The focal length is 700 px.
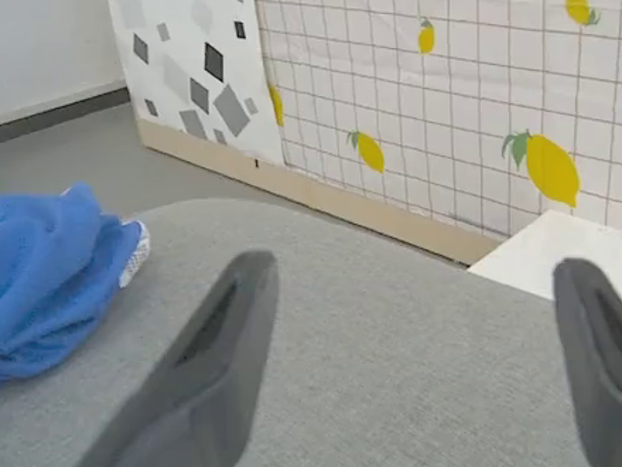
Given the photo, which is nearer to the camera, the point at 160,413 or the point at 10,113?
the point at 160,413

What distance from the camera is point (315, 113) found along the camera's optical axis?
120.6cm

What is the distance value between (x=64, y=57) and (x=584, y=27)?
158.2 cm

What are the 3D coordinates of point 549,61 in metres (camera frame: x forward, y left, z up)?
(0.828, -0.294, 0.212)

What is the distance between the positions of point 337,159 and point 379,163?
10.3 cm

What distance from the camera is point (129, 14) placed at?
59.78 inches

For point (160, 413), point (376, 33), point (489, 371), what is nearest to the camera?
point (160, 413)

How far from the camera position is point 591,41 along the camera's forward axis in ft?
2.55

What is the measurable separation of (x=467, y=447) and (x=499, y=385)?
0.04 meters

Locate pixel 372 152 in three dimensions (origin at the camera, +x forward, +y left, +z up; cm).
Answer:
(113.9, -10.4, 13.3)

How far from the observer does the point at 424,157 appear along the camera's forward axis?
105.7 cm

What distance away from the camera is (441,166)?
1.04 metres

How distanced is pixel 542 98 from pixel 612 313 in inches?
32.57

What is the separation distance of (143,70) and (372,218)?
0.69m

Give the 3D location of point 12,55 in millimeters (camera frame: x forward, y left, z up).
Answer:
(1901, 772, 465)

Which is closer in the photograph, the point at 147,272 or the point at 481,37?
the point at 147,272

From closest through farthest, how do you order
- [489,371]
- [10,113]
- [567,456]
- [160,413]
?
1. [160,413]
2. [567,456]
3. [489,371]
4. [10,113]

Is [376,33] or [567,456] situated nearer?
[567,456]

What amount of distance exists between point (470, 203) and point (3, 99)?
4.631ft

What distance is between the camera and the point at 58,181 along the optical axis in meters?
1.64

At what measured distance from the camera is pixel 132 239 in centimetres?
42.4

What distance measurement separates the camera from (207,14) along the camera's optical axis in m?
1.31

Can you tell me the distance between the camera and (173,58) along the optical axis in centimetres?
146.8
